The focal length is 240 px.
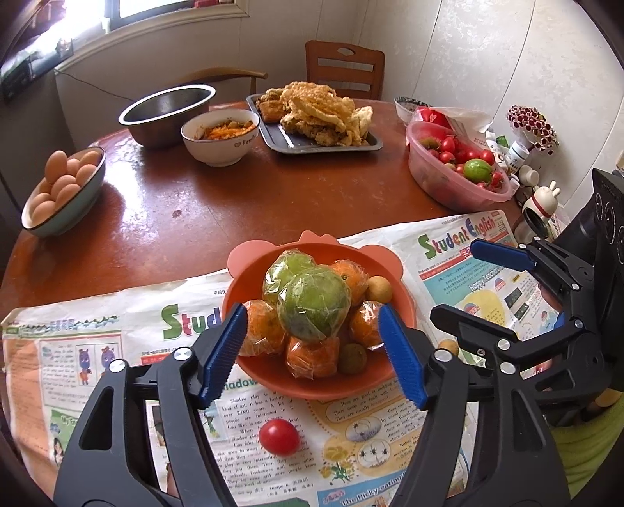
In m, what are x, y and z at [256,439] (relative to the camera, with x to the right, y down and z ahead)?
(-0.042, 0.142, 0.135)

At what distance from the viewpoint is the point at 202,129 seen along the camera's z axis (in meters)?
0.32

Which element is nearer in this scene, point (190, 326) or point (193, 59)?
point (190, 326)

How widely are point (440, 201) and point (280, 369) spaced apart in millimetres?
317

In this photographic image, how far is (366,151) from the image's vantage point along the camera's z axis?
0.39 meters

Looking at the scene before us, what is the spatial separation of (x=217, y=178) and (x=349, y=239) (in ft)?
0.63

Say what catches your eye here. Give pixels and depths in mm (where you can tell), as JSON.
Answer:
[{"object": "white bowl", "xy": [220, 137]}, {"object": "cherry tomato", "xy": [280, 437], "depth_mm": 123}, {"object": "top green fruit", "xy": [314, 306], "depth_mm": 134}, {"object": "orange bowl", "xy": [312, 250]}, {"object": "steel bowl", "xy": [168, 111]}]

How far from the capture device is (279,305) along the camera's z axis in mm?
146

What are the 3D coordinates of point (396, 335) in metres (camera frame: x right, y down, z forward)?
(0.037, 0.037, 0.096)

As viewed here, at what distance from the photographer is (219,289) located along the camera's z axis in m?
0.20

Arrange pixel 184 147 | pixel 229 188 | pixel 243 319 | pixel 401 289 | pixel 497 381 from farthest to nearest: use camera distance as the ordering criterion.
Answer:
pixel 184 147, pixel 229 188, pixel 401 289, pixel 243 319, pixel 497 381

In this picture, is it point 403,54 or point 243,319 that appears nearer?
point 243,319

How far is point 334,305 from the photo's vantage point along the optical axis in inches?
5.47

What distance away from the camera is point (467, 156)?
35.9 centimetres

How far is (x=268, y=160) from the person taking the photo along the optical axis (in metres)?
0.34

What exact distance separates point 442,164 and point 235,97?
1058mm

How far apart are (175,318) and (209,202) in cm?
14.9

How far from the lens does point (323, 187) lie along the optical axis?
0.31m
